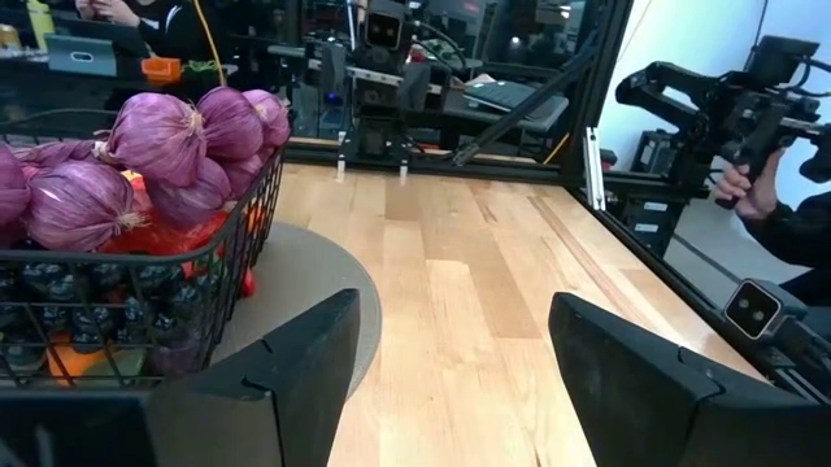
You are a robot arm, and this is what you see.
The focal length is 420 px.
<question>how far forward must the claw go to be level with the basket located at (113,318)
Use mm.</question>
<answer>About 119 millimeters along the axis.</answer>
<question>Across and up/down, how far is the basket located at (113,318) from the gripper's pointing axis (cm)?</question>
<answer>The gripper should go 19.2 centimeters left and 7.4 centimeters down.</answer>
